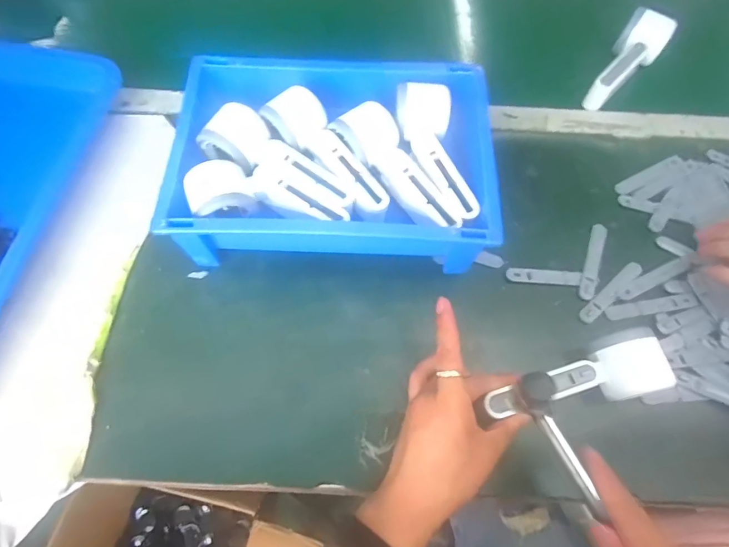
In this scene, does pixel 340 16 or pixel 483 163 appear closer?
pixel 483 163

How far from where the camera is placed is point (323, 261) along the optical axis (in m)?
0.453

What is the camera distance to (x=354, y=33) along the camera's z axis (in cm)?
96.7

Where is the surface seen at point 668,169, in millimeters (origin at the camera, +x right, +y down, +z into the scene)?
(363, -125, 517)

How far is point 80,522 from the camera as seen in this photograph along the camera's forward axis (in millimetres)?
783

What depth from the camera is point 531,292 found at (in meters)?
0.445

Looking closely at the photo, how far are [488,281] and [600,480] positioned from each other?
0.210 meters

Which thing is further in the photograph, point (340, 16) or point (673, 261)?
point (340, 16)

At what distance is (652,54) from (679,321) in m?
0.361

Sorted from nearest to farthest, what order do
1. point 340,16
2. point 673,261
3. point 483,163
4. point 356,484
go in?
point 356,484 → point 483,163 → point 673,261 → point 340,16

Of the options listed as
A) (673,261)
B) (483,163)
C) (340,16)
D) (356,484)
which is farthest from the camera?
(340,16)

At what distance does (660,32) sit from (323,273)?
53.8cm

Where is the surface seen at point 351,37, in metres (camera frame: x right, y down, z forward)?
(-0.029, -0.532, 0.972)

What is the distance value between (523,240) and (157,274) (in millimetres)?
388

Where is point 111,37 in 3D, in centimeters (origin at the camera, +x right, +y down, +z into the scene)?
(-45.8, -42.6, 78.0)

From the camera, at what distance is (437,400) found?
33.5 cm

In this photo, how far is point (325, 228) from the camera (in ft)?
1.302

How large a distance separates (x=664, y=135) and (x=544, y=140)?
0.161 m

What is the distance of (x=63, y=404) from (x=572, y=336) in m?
0.652

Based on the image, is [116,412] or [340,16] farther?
[340,16]

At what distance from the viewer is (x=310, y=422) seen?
0.394 metres

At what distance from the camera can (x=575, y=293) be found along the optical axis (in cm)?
44.6

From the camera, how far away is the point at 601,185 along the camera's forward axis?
50.5cm
